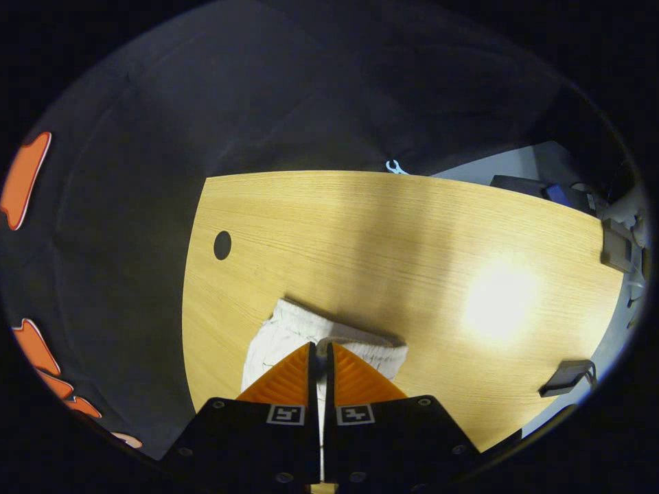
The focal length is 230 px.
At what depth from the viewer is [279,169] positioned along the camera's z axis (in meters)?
0.514

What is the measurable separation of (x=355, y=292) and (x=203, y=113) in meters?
0.442

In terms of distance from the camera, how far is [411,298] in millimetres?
203

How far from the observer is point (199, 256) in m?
0.372

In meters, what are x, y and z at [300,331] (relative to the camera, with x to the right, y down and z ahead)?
(-0.032, 0.109, 0.231)

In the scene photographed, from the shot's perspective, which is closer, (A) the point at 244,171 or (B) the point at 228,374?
(B) the point at 228,374

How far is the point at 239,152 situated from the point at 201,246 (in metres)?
0.243

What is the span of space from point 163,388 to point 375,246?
2.087ft

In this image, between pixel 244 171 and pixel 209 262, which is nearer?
pixel 209 262

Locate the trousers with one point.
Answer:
(302, 333)

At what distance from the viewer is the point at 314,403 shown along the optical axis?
0.071m

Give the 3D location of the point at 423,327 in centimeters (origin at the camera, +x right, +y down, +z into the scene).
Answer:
(9.5, 9.0, 19.2)

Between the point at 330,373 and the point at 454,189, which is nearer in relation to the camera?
the point at 330,373

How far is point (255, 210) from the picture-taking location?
317mm

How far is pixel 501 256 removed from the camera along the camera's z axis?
167 mm

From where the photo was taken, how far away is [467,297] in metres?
0.178

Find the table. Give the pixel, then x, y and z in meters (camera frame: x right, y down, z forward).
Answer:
(425, 247), at (0.096, 0.000, 0.205)

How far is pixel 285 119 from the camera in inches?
15.68

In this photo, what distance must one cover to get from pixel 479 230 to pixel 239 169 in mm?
480
